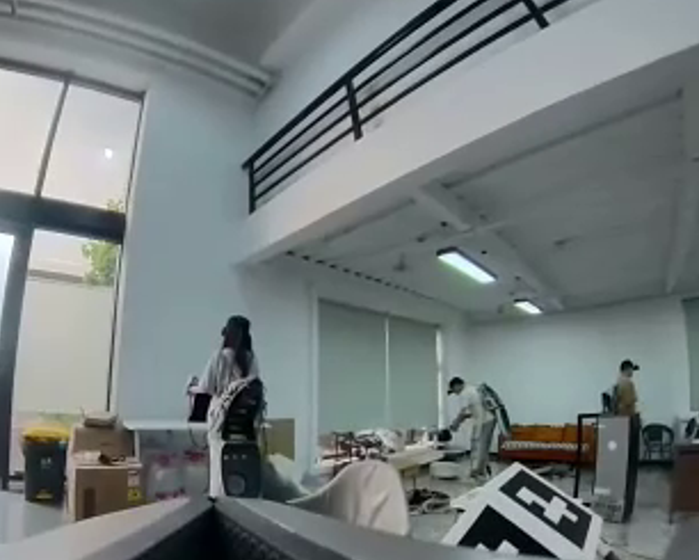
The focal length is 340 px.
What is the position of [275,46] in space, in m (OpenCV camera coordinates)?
(-0.716, -2.956, 4.004)

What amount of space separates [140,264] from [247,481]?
88.36 inches

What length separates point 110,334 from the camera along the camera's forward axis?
269.0 cm

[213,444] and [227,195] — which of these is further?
[227,195]

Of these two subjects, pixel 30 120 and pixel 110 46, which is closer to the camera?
pixel 30 120

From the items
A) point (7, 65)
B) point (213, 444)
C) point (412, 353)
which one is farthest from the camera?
point (412, 353)

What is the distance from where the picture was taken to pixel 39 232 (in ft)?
7.796

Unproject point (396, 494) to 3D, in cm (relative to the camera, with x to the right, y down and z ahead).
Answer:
(20.6, 72.6, 111.5)

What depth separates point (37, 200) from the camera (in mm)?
2391

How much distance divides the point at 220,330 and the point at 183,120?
2.574 meters

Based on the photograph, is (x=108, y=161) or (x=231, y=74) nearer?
(x=108, y=161)

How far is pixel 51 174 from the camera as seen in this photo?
8.443 ft

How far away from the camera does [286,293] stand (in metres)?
4.168

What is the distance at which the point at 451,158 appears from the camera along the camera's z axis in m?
2.340

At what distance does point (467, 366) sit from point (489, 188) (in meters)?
4.832

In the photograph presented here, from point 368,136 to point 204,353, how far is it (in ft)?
8.099

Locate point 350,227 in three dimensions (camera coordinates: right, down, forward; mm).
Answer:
(20, -535, 3663)

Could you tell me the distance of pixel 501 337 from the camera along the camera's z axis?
269.96 inches

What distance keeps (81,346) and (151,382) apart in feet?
2.559

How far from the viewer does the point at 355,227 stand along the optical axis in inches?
144.62

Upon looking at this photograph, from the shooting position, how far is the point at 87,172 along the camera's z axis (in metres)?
2.892

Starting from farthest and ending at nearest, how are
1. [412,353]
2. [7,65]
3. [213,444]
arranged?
[412,353], [7,65], [213,444]

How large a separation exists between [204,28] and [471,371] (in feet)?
23.620
